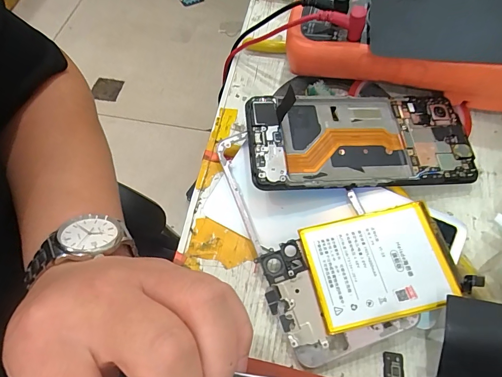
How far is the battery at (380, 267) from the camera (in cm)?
20.1
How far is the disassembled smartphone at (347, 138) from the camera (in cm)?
23.8
